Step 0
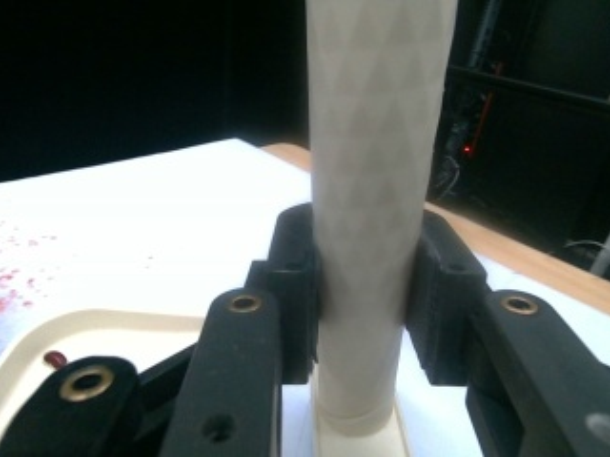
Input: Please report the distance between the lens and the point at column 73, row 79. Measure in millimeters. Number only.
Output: 820
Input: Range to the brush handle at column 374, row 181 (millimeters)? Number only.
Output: 74
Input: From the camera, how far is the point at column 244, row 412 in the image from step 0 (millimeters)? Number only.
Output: 50
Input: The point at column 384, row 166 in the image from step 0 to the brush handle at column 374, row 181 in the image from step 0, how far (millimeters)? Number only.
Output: 3
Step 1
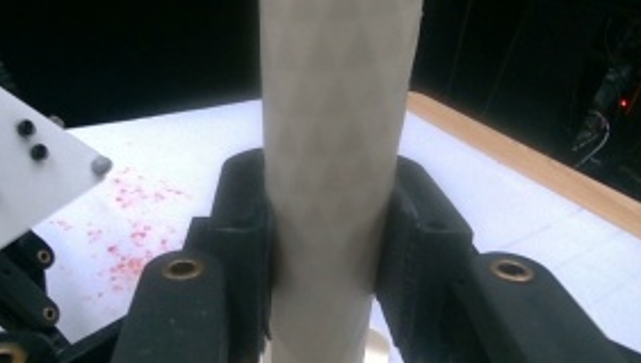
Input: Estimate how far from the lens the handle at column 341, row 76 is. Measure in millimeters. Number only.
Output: 71
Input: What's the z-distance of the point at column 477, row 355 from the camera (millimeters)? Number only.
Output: 72
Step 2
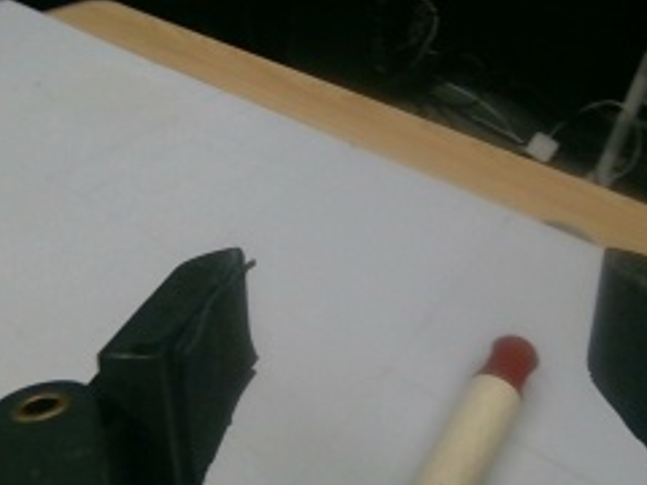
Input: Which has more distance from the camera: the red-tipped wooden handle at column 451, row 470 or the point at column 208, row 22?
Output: point at column 208, row 22
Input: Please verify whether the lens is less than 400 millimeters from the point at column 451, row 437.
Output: yes
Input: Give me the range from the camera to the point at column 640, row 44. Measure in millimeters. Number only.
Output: 1379
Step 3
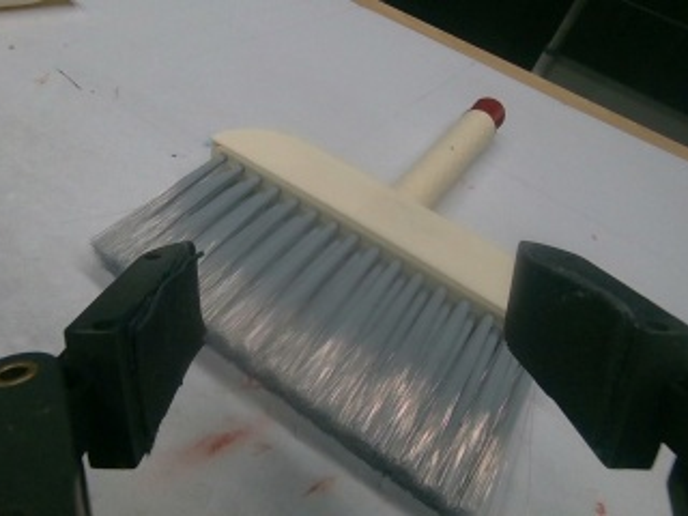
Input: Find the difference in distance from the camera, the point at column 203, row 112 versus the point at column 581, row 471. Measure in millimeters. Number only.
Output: 84
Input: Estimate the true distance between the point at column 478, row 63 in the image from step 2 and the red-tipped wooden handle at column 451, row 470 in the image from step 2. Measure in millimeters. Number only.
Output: 1845
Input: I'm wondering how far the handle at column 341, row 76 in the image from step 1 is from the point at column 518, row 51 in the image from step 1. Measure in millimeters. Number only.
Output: 1399
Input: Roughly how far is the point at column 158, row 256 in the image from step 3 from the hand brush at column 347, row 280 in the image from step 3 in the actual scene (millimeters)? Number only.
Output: 90
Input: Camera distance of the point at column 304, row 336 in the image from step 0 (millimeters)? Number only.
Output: 80
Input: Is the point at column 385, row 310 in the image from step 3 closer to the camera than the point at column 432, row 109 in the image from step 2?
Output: yes
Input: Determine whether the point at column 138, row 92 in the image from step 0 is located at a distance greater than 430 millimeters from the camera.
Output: yes
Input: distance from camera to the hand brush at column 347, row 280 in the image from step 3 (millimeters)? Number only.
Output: 170
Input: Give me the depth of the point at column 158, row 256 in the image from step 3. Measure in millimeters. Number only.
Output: 88
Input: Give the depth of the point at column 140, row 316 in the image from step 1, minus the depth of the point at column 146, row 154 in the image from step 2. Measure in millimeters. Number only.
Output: -331
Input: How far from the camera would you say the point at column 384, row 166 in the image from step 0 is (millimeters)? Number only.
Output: 72
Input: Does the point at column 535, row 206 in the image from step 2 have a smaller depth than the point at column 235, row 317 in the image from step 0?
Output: no
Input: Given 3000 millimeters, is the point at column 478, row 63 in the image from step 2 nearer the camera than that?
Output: yes
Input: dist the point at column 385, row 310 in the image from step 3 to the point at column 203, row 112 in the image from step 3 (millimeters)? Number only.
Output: 153
